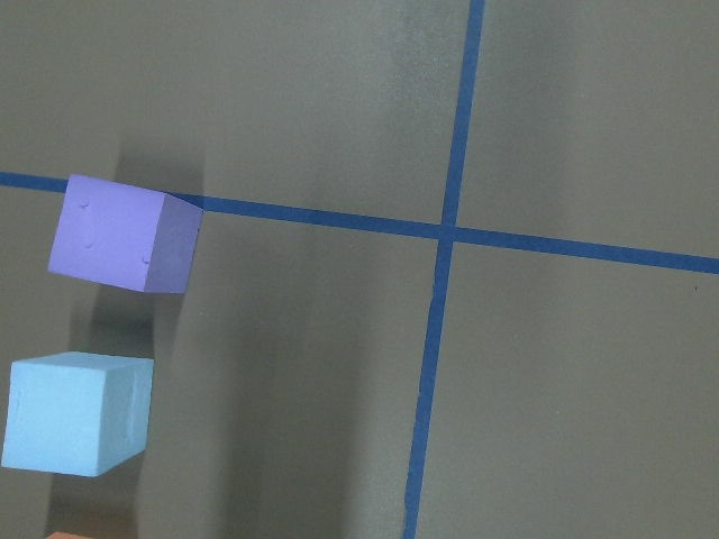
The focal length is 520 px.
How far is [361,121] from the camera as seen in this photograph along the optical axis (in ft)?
1.192

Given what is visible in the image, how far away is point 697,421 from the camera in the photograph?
33.7 centimetres

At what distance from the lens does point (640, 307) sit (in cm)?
34.4

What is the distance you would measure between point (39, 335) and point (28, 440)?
9.6cm

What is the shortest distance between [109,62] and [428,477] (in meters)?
0.371

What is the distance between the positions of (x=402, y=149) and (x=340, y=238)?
0.247ft

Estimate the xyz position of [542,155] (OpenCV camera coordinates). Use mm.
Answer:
(125, -77, 354)

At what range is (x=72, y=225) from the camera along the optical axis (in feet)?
1.012

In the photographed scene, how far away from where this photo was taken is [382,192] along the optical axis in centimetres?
35.9

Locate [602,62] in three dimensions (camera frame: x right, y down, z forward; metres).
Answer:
(0.167, -0.141, 0.356)

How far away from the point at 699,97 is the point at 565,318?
176 millimetres

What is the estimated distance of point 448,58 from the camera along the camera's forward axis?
363 millimetres

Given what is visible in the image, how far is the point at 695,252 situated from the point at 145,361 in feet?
1.236

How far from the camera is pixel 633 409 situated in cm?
34.0

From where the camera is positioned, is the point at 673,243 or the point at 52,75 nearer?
the point at 673,243

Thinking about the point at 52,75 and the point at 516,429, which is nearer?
the point at 516,429

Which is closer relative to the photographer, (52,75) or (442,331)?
(442,331)

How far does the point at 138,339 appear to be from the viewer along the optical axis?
1.191 ft

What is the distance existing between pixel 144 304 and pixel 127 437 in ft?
0.292

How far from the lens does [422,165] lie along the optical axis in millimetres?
359

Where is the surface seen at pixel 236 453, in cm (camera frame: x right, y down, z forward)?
(-8.4, 12.7, 35.4)
